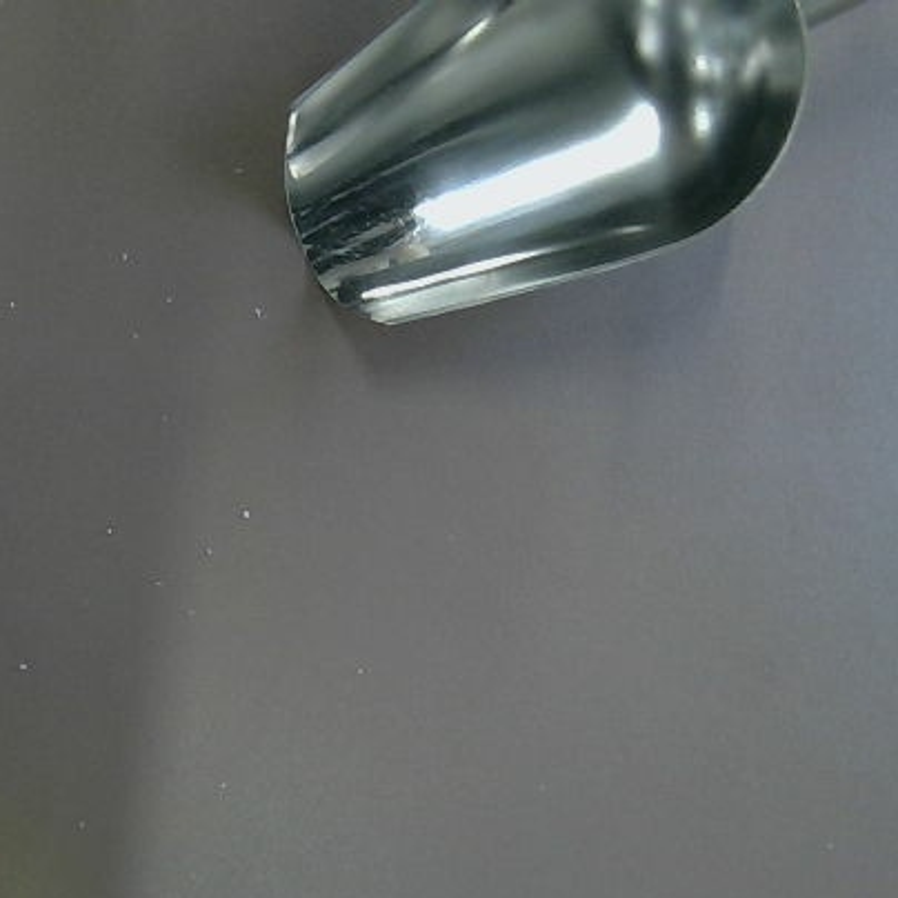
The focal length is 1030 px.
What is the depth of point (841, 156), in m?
0.32
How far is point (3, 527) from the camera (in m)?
0.32
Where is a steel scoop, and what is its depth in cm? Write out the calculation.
Pixel: (550, 147)
Edge pixels: (285, 162), (776, 162)
Apparent span = 776 - 285 = 491 px
Actual span ~ 13.9 cm
Distance from the camera = focal length * actual span / apparent span = 1030 * 13.9 / 491 = 29.2 cm
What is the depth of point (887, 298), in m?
0.33
